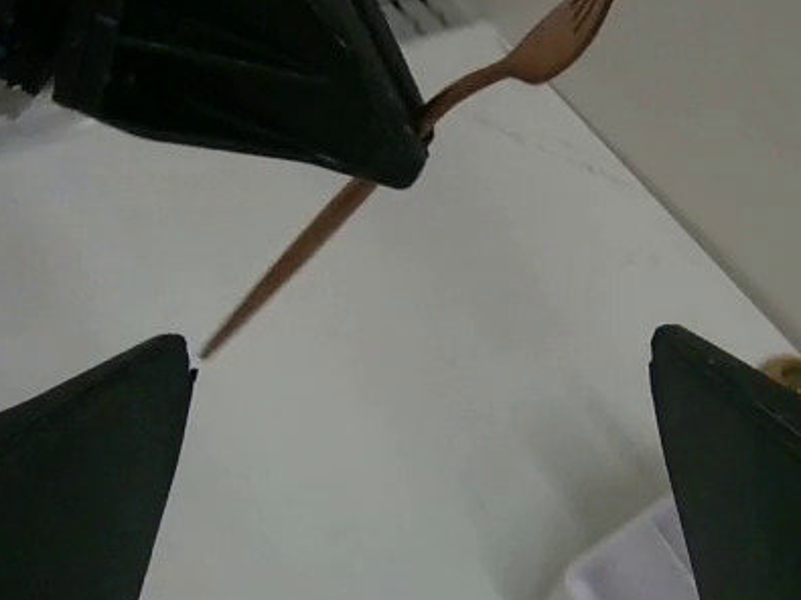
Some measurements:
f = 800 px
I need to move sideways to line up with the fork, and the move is 0.032 meters right.
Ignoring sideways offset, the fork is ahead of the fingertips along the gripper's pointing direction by 0.072 meters.
